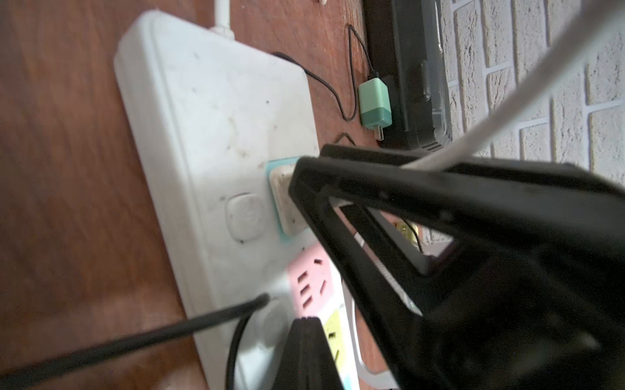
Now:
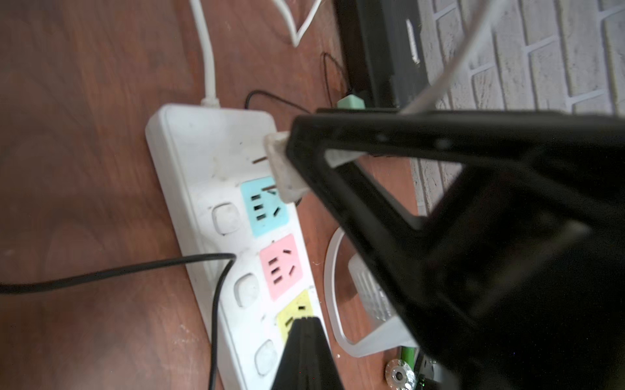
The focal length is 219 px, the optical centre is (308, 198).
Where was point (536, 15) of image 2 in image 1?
[561, 15]
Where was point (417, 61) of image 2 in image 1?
[441, 50]
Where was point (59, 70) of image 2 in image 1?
out of view
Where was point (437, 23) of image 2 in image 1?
[455, 15]
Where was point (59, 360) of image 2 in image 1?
out of view
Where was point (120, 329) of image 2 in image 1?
out of view
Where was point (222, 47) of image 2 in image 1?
out of view
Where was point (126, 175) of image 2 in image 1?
[81, 149]
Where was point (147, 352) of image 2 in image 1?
out of view
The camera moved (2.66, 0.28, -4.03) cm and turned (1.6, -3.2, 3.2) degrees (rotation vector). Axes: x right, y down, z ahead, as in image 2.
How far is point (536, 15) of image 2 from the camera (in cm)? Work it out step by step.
Match in image 1: (561, 15)
Lens distortion: small, but non-square pixels can throw off triangulation
Estimated depth ≈ 42.9 cm
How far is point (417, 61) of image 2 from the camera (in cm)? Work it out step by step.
Match in image 1: (441, 50)
Lens distortion: small, but non-square pixels can throw off triangulation
Estimated depth ≈ 38.0 cm
